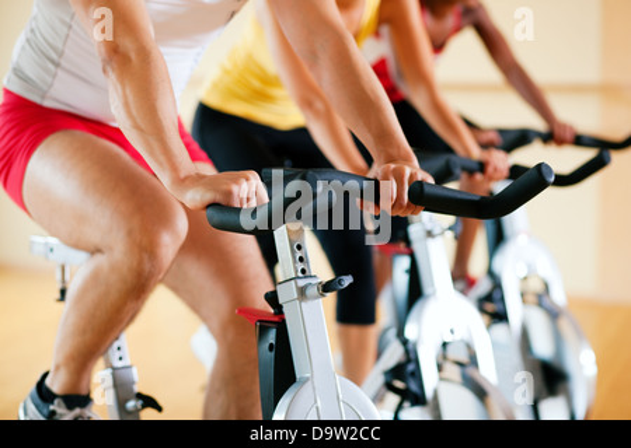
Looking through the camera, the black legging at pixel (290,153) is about 2.6 m away.
